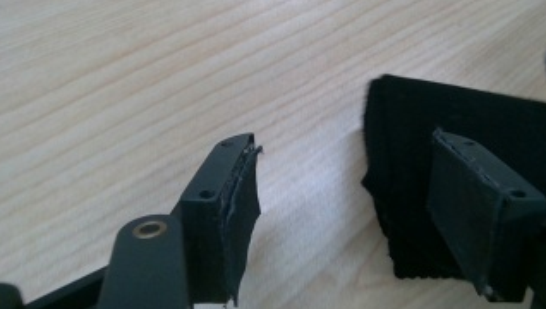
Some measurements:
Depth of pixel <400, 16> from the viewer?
The depth of pixel <400, 16> is 174 mm.
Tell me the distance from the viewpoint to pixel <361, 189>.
The camera's distance to pixel <361, 189> comes out to 136 mm.
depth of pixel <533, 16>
Measured from the camera, pixel <533, 16> is 172 mm away.
